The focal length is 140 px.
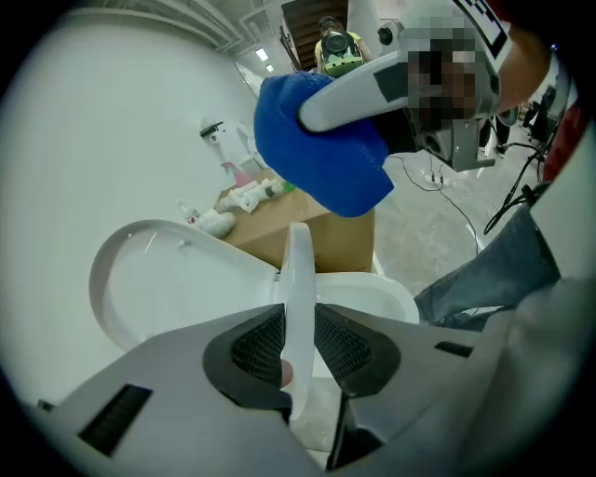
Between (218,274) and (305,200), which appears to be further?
(305,200)

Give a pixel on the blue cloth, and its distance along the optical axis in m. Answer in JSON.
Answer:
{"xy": [318, 158], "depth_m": 0.106}

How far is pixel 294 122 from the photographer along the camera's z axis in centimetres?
9.3

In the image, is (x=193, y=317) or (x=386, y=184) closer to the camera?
(x=386, y=184)

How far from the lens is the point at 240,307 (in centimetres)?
44.2

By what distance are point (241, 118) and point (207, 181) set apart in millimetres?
1342

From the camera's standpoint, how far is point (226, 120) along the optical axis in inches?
49.11

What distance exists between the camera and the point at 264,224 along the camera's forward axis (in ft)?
1.73

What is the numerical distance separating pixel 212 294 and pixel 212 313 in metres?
0.06

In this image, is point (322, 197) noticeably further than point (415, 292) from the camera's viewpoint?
No

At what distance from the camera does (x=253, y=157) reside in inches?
38.36

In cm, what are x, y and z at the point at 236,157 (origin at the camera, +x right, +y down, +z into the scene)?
(-58.9, -75.0, 120.8)

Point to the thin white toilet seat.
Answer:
[299, 261]

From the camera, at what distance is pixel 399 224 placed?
90.5 cm

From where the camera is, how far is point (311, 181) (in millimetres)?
118

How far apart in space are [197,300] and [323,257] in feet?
1.57

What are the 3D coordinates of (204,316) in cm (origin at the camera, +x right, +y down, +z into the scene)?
(-26.8, 23.7, 33.3)

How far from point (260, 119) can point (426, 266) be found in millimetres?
1080

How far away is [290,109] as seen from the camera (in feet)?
0.29
